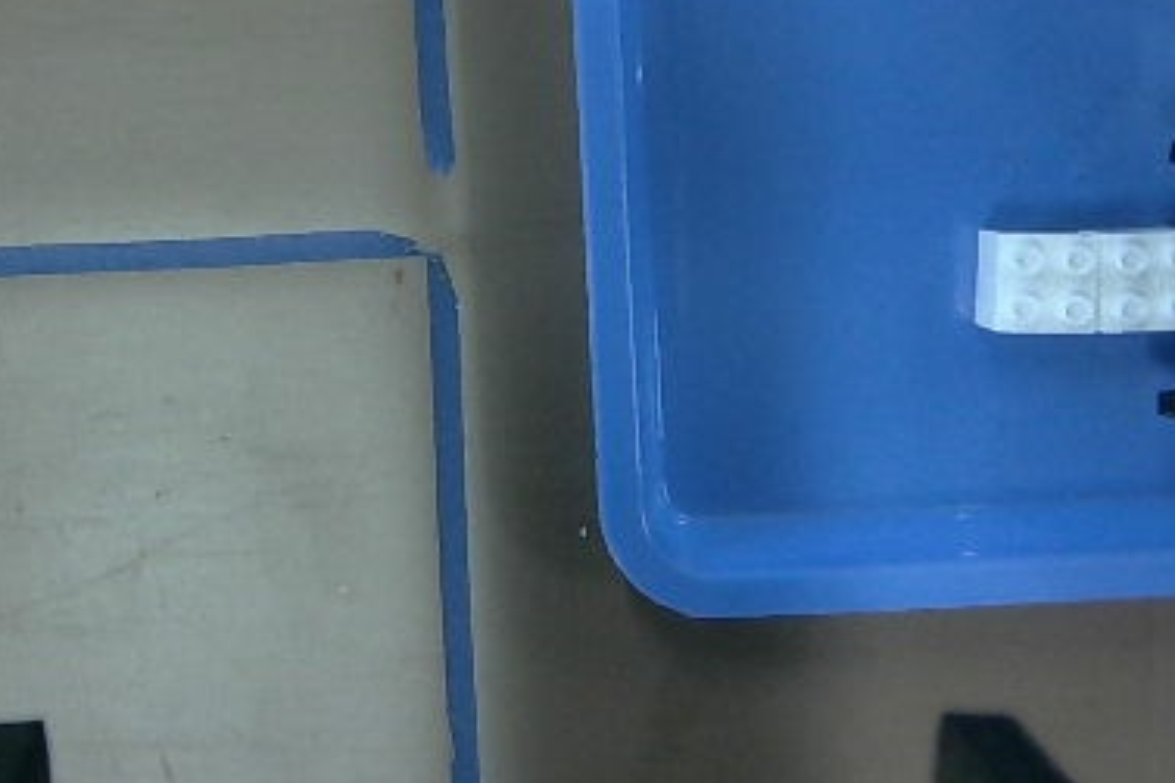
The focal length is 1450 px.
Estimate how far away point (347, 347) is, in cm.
49.8
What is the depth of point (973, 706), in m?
0.499
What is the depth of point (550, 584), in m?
0.502
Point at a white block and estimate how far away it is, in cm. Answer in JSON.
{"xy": [1042, 279], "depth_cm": 46.7}
